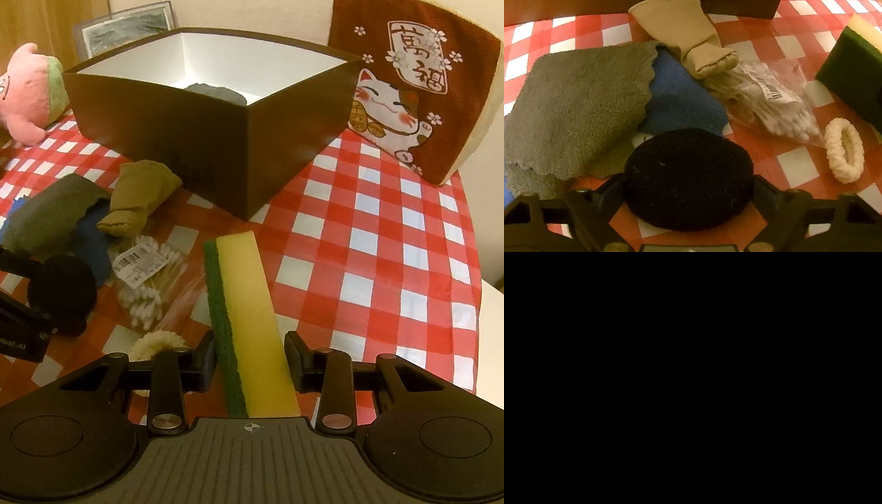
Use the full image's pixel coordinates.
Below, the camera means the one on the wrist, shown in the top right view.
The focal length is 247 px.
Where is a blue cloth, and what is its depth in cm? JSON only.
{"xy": [687, 100], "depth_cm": 16.8}
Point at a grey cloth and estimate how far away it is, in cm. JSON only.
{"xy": [577, 112], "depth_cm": 15.2}
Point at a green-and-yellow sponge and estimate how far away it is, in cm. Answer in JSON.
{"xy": [868, 73], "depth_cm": 15.2}
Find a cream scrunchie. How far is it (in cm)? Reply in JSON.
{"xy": [845, 151], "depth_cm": 17.0}
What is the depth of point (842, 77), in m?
0.178
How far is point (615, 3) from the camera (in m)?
0.223
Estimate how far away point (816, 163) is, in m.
0.172
